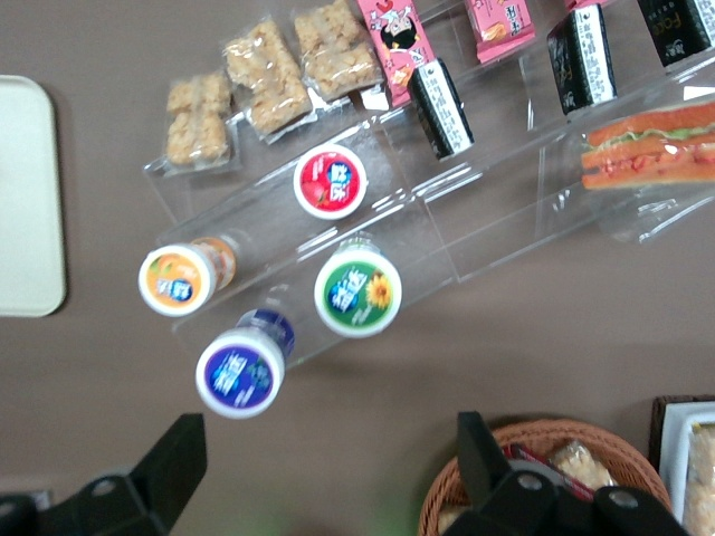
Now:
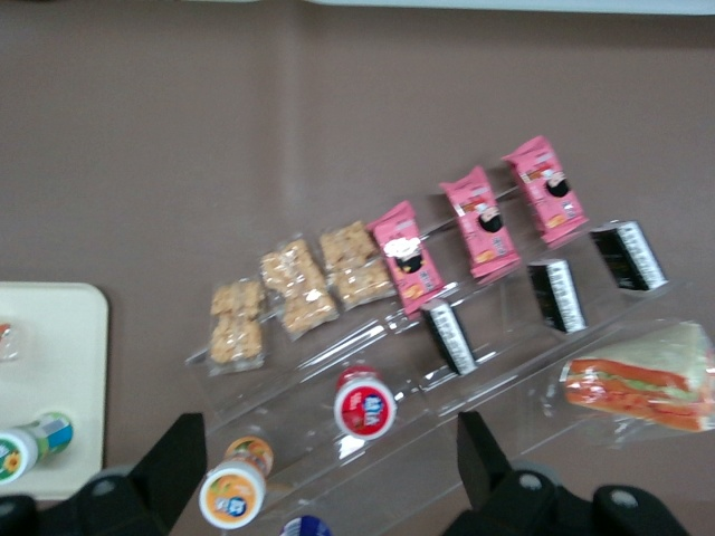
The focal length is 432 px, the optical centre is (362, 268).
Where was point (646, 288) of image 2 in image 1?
[704, 47]
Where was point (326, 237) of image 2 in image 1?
[301, 18]
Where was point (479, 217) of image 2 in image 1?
out of view
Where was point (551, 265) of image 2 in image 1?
[579, 10]
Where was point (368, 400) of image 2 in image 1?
[333, 168]
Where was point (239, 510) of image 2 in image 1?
[185, 294]
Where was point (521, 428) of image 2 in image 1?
[525, 258]
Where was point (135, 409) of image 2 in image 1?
[94, 226]
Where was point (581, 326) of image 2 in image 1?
[609, 96]
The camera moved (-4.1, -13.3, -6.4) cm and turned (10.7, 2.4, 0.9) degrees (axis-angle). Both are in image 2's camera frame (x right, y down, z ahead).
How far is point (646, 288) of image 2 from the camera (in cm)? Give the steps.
In image 1: (704, 47)
Lens distortion: small
Corrected for the turn = (704, 47) rotated by (-10.7, -2.4, -0.9) degrees = (650, 141)
Parallax in y = 141 - 288 = -147 px
Pixels from centre = 141 - 268 = -127 px
Depth = (focal length · move down - pixels from centre · move ahead) / parallax = (432 · (-13.3) - (-127) · (-6.4)) / (-147) = (-5745.6 - 812.8) / (-147) = -6558.4 / (-147) = 44.6 cm
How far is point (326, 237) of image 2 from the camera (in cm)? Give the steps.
In image 1: (301, 18)
Lens distortion: small
Corrected for the turn = (301, 18) rotated by (-10.7, -2.4, -0.9) degrees = (285, 116)
Parallax in y = 116 - 237 = -121 px
Pixels from centre = 116 - 268 = -152 px
Depth = (focal length · move down - pixels from centre · move ahead) / parallax = (432 · (-13.3) - (-152) · (-6.4)) / (-121) = (-5745.6 - 972.8) / (-121) = -6718.4 / (-121) = 55.5 cm
